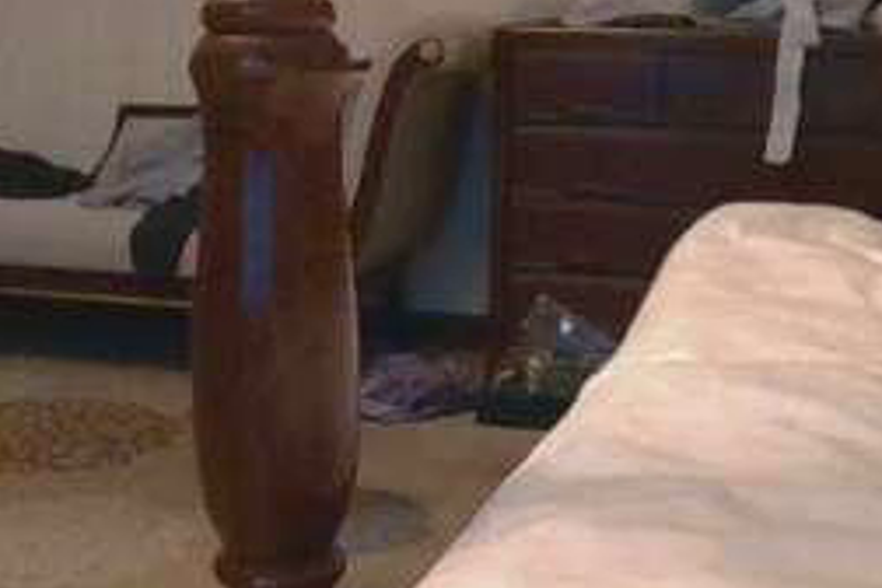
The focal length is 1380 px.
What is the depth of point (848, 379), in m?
0.855
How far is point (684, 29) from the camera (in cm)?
317.0
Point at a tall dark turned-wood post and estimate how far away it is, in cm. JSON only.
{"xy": [278, 316], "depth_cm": 77.8}
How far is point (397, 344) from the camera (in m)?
3.827
